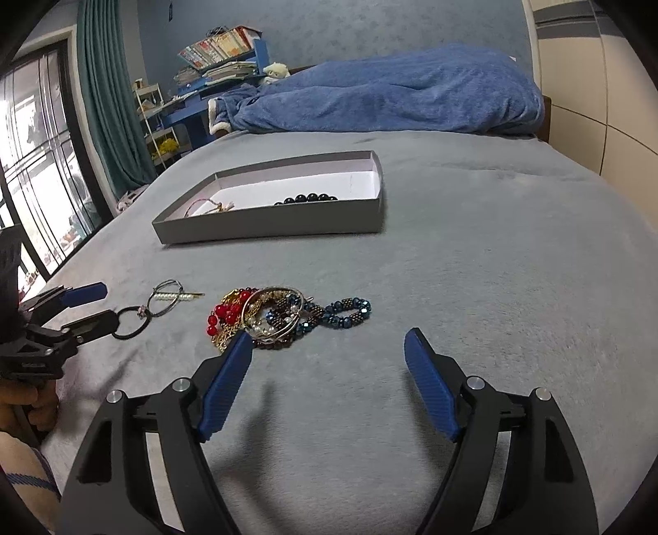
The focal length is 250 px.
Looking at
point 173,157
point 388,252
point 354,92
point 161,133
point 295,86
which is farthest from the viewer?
point 173,157

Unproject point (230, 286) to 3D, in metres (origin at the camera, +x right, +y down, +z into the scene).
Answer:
(-0.084, 0.015, 0.212)

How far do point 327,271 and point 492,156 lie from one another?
0.490 m

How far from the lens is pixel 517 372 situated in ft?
0.357

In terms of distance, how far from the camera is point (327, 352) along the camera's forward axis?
0.149 meters

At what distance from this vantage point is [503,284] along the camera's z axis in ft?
0.535

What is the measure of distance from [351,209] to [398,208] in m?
0.079

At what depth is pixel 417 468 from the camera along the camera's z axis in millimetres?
85

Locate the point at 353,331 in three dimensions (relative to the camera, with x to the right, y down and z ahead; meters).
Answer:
(0.018, 0.039, 0.159)

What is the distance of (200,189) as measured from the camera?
14.91 inches

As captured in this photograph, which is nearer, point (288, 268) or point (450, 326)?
point (450, 326)

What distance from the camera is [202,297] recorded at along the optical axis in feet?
0.674

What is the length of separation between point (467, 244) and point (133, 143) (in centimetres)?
234.3

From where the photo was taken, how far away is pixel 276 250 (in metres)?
0.245

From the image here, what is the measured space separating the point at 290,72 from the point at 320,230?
1.694m

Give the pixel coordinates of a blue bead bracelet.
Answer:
(343,315)

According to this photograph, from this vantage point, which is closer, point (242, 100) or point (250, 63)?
point (242, 100)

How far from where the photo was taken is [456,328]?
0.145 metres
